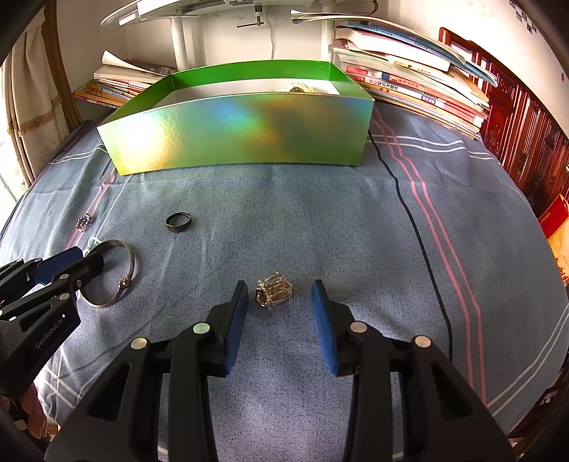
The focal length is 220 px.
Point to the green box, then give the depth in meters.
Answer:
(245, 135), 0.179 meters

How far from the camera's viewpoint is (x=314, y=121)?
0.547 ft

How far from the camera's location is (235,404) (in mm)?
88

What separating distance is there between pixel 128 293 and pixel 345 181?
202mm

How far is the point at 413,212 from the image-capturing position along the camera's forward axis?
16.8cm

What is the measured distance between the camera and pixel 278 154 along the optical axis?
19.7 centimetres

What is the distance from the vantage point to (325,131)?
0.175 m

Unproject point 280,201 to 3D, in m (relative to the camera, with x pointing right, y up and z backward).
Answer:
(0.000, 0.024, -0.176)

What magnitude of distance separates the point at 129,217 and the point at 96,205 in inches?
2.86

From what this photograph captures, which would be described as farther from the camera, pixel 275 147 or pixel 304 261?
pixel 275 147

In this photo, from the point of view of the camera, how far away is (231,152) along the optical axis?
0.194m

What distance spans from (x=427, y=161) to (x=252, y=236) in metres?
0.227

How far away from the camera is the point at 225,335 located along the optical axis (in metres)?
0.074

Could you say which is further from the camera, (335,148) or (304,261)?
(335,148)

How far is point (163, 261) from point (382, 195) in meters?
0.189

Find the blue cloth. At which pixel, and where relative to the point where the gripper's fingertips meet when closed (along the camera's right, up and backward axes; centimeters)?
[320, 220], offset (2.9, 4.5, -3.5)

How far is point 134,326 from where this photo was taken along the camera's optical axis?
112mm

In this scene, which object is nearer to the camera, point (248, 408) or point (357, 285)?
point (248, 408)

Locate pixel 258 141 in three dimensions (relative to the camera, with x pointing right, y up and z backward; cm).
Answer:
(-2.0, 8.0, -18.5)
